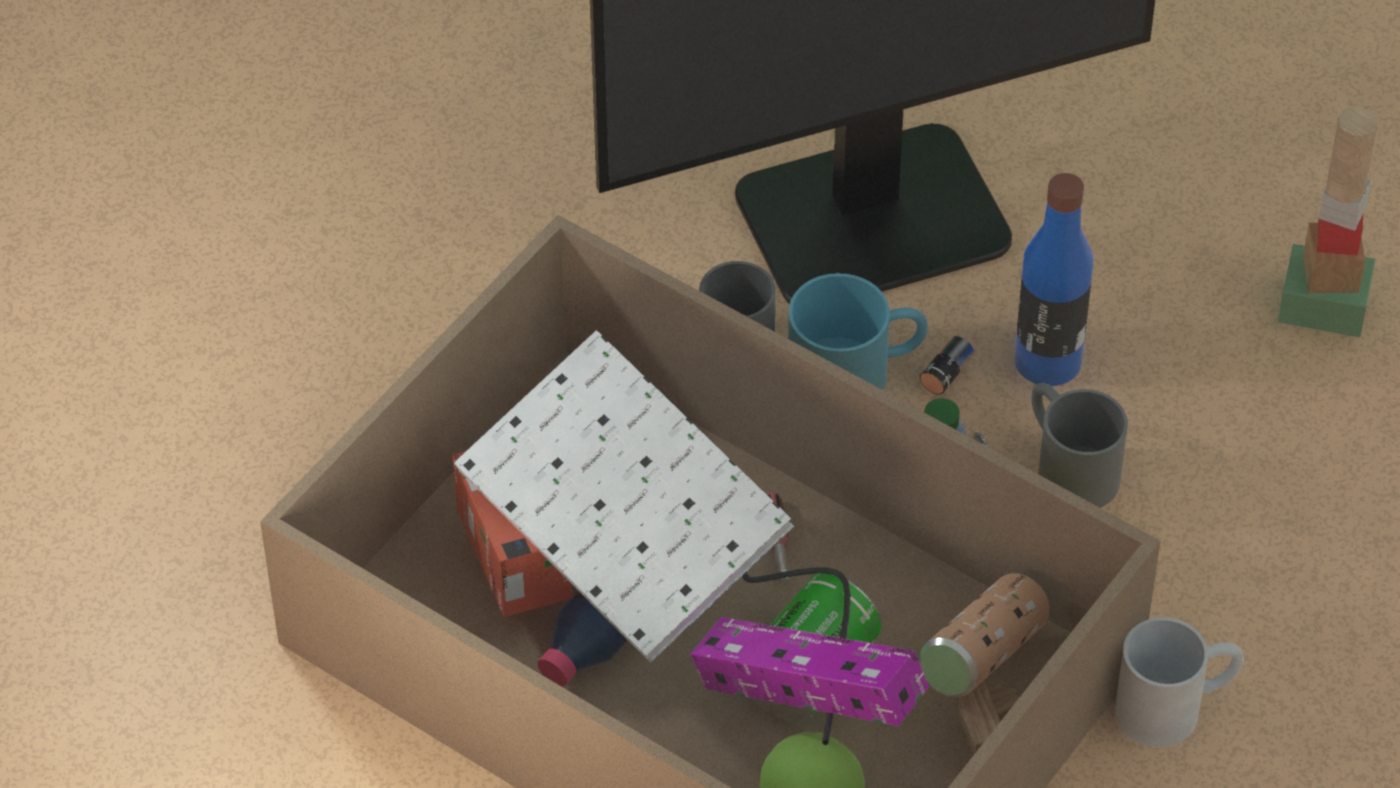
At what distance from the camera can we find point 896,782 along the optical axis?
3.217 metres

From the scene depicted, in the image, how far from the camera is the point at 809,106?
11.290 ft

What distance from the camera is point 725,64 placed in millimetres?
3361

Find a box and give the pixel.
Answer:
[810,670]

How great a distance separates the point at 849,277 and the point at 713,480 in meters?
0.314

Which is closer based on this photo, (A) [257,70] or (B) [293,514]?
(B) [293,514]

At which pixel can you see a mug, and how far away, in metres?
(1167, 680), 3.277 metres

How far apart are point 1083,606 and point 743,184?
573 mm

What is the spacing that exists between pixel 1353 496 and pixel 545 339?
711mm

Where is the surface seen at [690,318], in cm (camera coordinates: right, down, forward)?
(-0.8, -6.4, 334.0)

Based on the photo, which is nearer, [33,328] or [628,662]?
[628,662]

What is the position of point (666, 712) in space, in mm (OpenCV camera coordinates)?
(-28, 262, 3260)

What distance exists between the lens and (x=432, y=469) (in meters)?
3.378

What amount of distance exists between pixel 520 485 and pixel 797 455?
0.277 metres

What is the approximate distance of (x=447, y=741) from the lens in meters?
3.237

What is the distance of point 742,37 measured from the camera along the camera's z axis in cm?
334.2

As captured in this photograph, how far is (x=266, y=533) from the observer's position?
10.442ft

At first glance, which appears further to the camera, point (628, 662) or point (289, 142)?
point (289, 142)

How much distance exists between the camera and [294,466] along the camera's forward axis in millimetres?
3424
